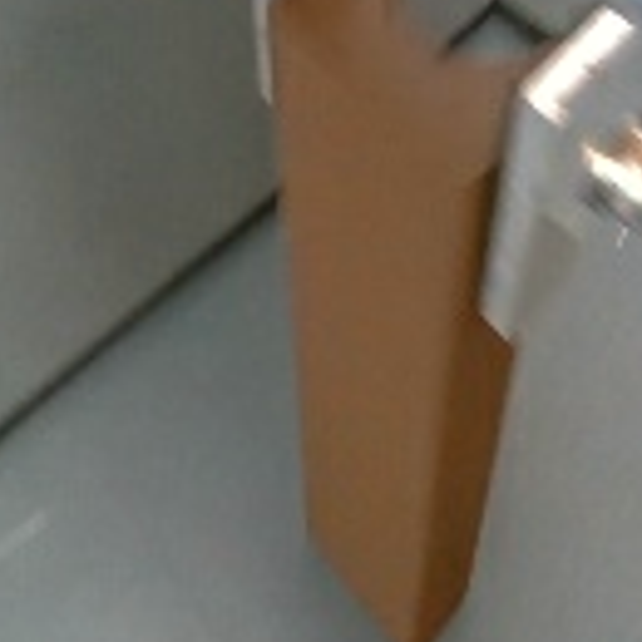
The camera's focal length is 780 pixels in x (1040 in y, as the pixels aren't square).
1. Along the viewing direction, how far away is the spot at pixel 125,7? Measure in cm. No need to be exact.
28 centimeters
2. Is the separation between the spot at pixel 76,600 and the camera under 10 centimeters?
Nope
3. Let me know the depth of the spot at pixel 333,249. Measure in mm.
154 millimeters
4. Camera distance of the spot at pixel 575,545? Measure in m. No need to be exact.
0.25 meters
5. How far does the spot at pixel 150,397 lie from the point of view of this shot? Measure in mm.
279 millimeters
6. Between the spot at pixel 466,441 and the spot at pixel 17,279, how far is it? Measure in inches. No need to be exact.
7 inches
